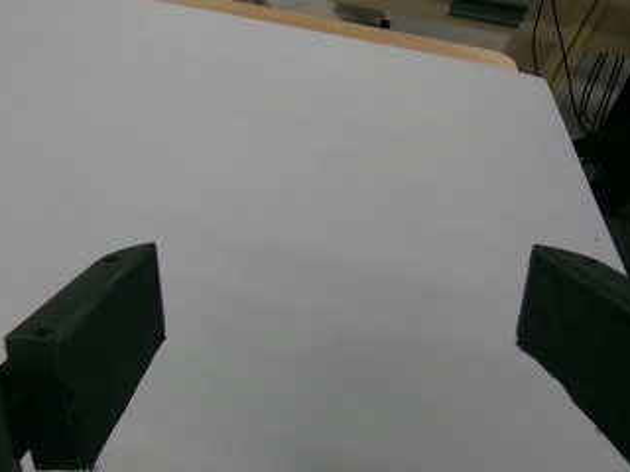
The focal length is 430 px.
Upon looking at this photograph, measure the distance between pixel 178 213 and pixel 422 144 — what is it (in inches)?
6.30

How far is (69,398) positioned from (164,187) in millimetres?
169

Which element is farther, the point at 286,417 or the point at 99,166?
the point at 99,166

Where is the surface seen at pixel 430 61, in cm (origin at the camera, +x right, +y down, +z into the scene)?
(9.9, -15.0, 37.1)

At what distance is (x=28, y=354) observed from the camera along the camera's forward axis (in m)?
0.06

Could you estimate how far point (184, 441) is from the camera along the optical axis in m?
0.14

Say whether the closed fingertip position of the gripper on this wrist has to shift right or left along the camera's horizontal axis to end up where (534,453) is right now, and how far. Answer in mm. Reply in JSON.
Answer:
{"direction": "right", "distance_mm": 71}

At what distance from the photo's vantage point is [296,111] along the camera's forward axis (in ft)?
0.95

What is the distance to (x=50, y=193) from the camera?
207mm

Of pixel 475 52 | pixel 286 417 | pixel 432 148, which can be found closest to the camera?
pixel 286 417

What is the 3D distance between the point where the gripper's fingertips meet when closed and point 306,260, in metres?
0.09

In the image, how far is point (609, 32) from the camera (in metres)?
1.16

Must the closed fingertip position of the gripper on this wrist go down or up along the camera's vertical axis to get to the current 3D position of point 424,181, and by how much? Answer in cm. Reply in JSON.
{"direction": "up", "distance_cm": 3.8}

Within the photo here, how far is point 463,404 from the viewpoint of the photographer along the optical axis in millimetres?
159

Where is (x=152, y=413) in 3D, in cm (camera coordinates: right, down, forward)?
(-5.5, 6.0, 14.2)

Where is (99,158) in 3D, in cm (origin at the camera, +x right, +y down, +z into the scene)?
(-11.8, -4.3, 23.0)

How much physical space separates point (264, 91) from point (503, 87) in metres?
0.20

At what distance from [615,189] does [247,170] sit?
1054 millimetres

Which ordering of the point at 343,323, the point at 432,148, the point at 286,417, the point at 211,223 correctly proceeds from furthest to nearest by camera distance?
the point at 432,148 → the point at 211,223 → the point at 343,323 → the point at 286,417

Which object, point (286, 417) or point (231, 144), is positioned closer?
point (286, 417)

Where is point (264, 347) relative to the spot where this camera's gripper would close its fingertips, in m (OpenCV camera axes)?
(-0.025, 0.037, 0.052)

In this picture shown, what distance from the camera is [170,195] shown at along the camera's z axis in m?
0.22

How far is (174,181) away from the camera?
224mm

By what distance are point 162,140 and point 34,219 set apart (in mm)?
83

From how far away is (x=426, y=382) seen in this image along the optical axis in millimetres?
163

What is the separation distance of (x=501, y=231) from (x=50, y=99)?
281 millimetres

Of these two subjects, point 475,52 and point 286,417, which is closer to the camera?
point 286,417
